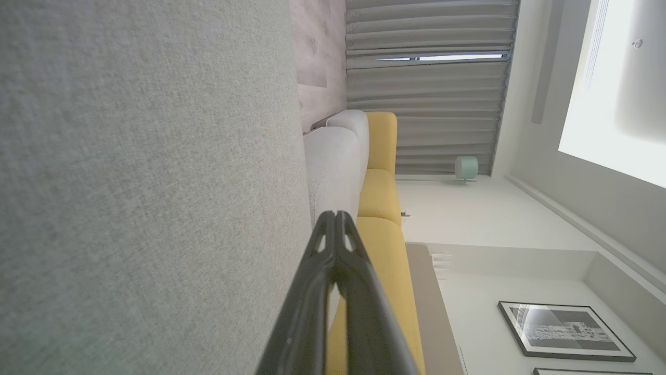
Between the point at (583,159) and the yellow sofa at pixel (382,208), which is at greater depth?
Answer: the point at (583,159)
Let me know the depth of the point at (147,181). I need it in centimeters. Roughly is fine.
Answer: 12 cm
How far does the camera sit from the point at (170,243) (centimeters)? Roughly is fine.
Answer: 13 cm
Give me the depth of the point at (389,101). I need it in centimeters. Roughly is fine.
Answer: 344 cm
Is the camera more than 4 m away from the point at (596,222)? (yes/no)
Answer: no
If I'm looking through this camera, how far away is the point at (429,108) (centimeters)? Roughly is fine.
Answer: 339 cm
